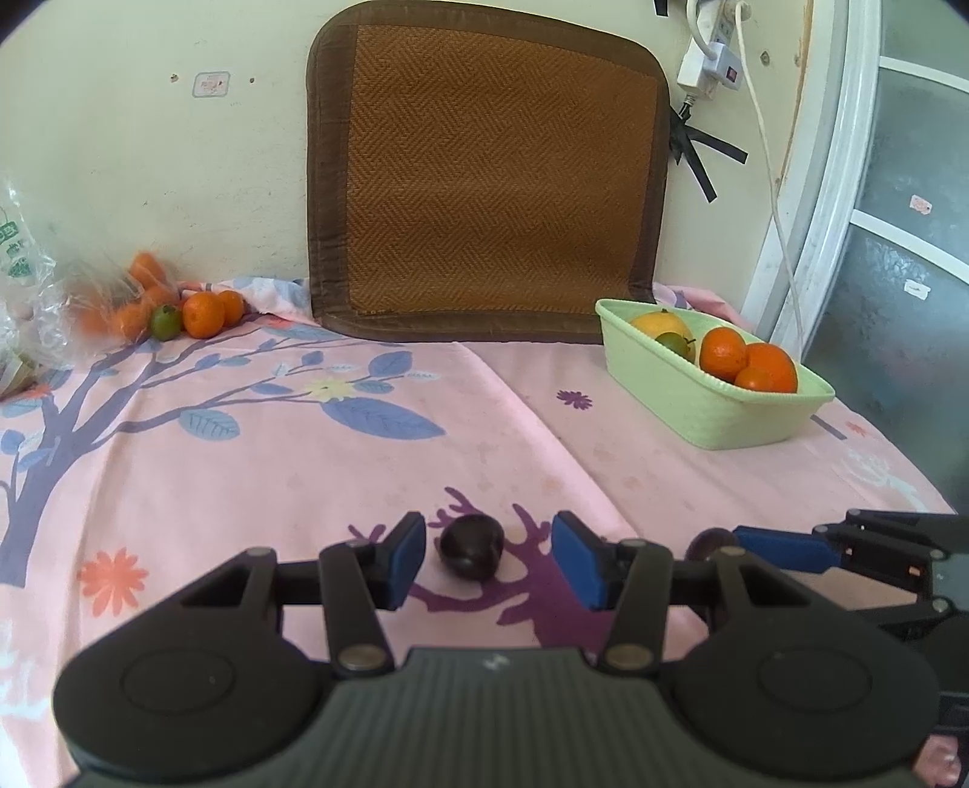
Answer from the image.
Not the length, the width: how wide is the dark plum, in cm?
=> Probably around 2.4 cm.
The brown woven mat and the dark plum: which is further from the camera?
=> Farther: the brown woven mat
